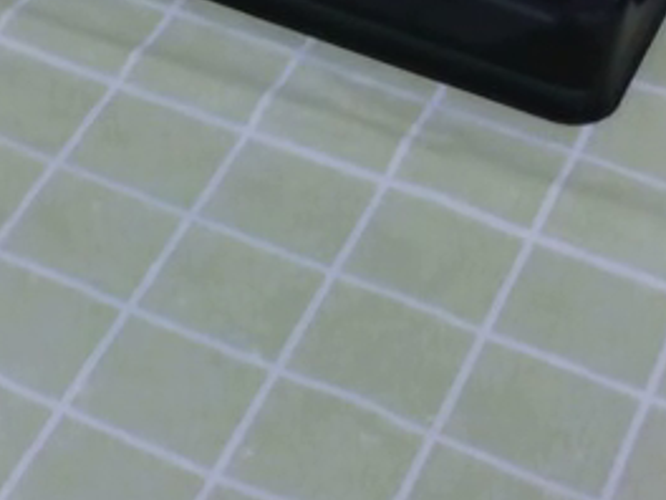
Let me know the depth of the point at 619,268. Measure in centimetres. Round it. 47 centimetres.
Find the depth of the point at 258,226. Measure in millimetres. 471 millimetres.
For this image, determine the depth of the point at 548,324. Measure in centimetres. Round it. 46 centimetres.
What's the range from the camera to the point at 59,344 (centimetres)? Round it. 44 centimetres.
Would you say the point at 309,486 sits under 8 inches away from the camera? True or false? False.
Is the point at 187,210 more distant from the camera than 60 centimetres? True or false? False.
